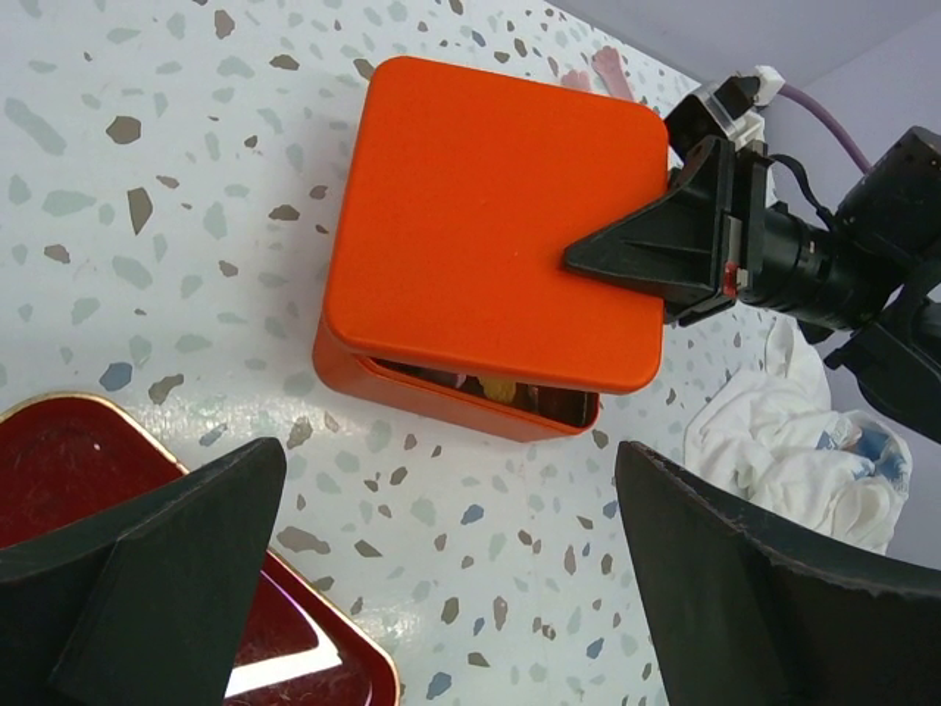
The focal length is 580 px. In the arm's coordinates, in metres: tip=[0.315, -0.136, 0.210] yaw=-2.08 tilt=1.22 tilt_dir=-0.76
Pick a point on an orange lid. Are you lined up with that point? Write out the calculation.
Orange lid: at (481, 172)
Spot straight below the gripper: (250, 494)
Error right in the image ≈ 0.083 m
Error up in the image ≈ 0.176 m
Image right, in the arm's axes = (cos(yaw), sin(yaw)) = (cos(-2.08), sin(-2.08)) = (-0.487, -0.873)
Image up, in the arm's axes = (-sin(yaw), cos(yaw)) = (0.873, -0.487)
Move = error right · image right + error up · image up = 0.083 · (-0.487, -0.873) + 0.176 · (0.873, -0.487) = (0.113, -0.158) m
Goal = tip + move = (0.315, -0.136) + (0.113, -0.158) = (0.428, -0.294) m
Distance to move = √(0.113² + (-0.158)²) = 0.194 m
Lined up (within 0.02 m)? 0.194 ≥ 0.02, so no
